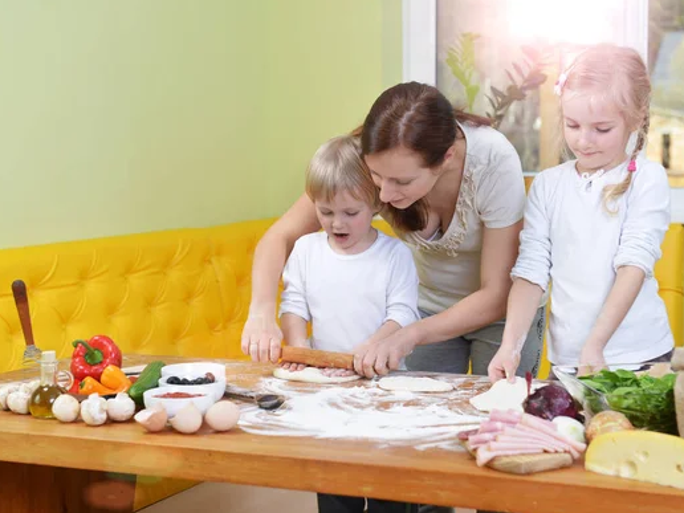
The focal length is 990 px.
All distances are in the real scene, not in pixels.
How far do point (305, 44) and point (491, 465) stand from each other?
11.1 ft

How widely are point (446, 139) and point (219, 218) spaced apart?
7.04 ft

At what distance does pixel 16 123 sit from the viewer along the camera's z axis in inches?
125

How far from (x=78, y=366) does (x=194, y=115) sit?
2.17 metres

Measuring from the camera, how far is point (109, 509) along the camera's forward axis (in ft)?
7.59

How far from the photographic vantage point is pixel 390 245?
2555 mm

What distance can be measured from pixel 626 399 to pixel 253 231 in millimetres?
2635

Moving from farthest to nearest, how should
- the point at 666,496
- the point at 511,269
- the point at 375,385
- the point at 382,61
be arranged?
the point at 382,61 → the point at 511,269 → the point at 375,385 → the point at 666,496

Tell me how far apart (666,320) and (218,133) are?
2.38 metres

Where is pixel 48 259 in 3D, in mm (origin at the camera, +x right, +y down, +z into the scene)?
(-904, 8, 3023)

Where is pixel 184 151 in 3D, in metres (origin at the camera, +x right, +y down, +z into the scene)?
(-0.64, -0.43, 4.02)

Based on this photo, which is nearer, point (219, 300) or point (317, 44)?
point (219, 300)

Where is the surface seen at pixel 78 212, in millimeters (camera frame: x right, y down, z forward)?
(-922, -153, 3442)

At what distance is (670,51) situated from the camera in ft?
13.1

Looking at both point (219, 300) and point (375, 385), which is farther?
point (219, 300)

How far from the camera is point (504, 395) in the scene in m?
1.85

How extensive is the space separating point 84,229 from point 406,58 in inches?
67.9

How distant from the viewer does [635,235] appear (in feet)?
7.23

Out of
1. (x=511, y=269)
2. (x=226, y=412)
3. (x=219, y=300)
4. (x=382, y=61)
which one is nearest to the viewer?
(x=226, y=412)

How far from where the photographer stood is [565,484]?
140 cm

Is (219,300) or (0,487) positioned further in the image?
(219,300)

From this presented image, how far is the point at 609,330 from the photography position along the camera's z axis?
2.15 m

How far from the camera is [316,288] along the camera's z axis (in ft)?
8.38
